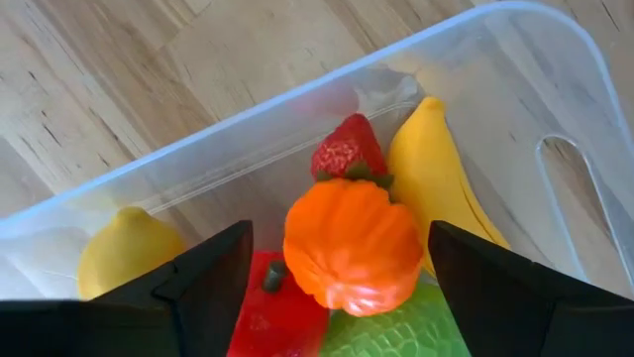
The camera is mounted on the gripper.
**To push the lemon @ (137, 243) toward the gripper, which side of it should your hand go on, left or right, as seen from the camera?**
Left.

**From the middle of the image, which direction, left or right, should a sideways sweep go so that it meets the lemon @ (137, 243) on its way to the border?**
Left.

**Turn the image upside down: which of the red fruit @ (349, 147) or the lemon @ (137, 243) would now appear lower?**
The red fruit.

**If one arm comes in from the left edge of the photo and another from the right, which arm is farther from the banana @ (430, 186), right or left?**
Left.

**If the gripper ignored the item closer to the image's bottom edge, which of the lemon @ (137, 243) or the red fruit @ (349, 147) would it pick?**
The red fruit.

